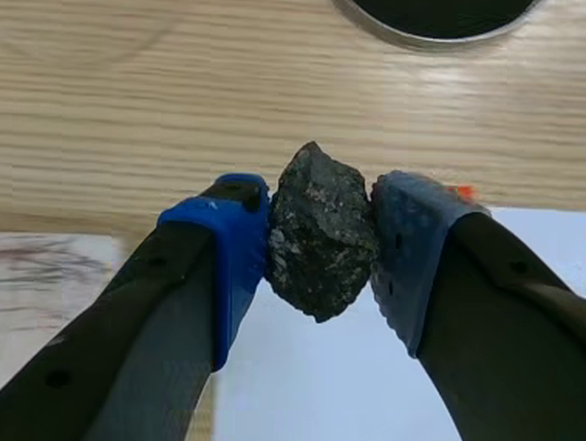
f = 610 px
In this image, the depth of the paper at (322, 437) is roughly 20.3 cm.
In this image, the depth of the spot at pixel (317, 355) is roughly 20.4 cm.
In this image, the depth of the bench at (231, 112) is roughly 20.8 cm.
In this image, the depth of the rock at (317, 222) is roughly 12.1 cm.
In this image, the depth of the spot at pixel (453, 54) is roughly 21.0 cm.
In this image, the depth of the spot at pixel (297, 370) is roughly 20.4 cm.
